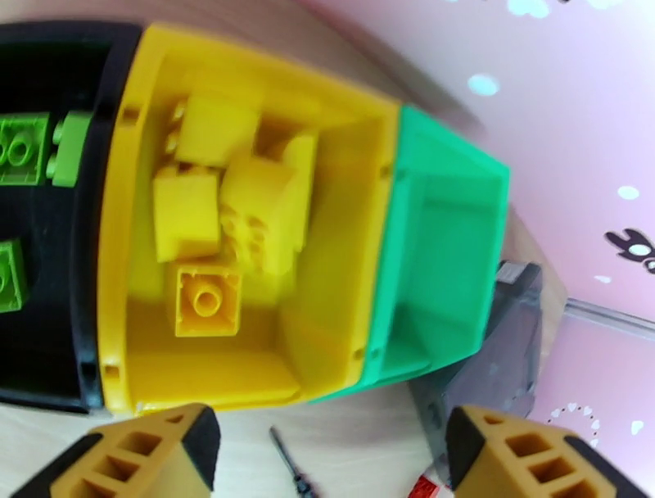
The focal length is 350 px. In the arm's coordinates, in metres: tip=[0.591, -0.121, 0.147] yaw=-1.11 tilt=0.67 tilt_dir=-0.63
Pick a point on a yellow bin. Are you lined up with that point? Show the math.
Yellow bin: at (327, 271)
Spot straight below the gripper: (228, 325)
Error right in the image ≈ 0.052 m
Error up in the image ≈ 0.023 m
Image right, in the arm's axes = (cos(yaw), sin(yaw)) = (cos(-1.11), sin(-1.11)) = (0.445, -0.896)
Image up, in the arm's axes = (-sin(yaw), cos(yaw)) = (0.896, 0.445)
Move = error right * image right + error up * image up = 0.052 * (0.445, -0.896) + 0.023 * (0.896, 0.445) = (0.044, -0.036) m
Goal = tip + move = (0.591, -0.121) + (0.044, -0.036) = (0.635, -0.157) m
Distance to move = sqrt(0.044^2 + (-0.036)^2) = 0.057 m
Lined up (within 0.02 m)? 0.057 >= 0.02, so no
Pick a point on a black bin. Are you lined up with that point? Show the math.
Black bin: at (49, 222)
Spot straight below the gripper: (228, 325)
Error right in the image ≈ -0.092 m
Error up in the image ≈ 0.056 m
Image right, in the arm's axes = (cos(yaw), sin(yaw)) = (cos(-1.11), sin(-1.11)) = (0.445, -0.896)
Image up, in the arm's axes = (-sin(yaw), cos(yaw)) = (0.896, 0.445)
Move = error right * image right + error up * image up = -0.092 * (0.445, -0.896) + 0.056 * (0.896, 0.445) = (0.009, 0.107) m
Goal = tip + move = (0.591, -0.121) + (0.009, 0.107) = (0.600, -0.014) m
Distance to move = sqrt(0.009^2 + 0.107^2) = 0.107 m
Lined up (within 0.02 m)? 0.107 >= 0.02, so no
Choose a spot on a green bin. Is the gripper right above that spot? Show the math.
Green bin: at (442, 246)
Spot straight below the gripper: (228, 325)
Error right in the image ≈ 0.171 m
Error up in the image ≈ 0.023 m
Image right, in the arm's axes = (cos(yaw), sin(yaw)) = (cos(-1.11), sin(-1.11)) = (0.445, -0.896)
Image up, in the arm's axes = (-sin(yaw), cos(yaw)) = (0.896, 0.445)
Move = error right * image right + error up * image up = 0.171 * (0.445, -0.896) + 0.023 * (0.896, 0.445) = (0.097, -0.143) m
Goal = tip + move = (0.591, -0.121) + (0.097, -0.143) = (0.688, -0.264) m
Distance to move = sqrt(0.097^2 + (-0.143)^2) = 0.173 m
Lined up (within 0.02 m)? 0.173 >= 0.02, so no
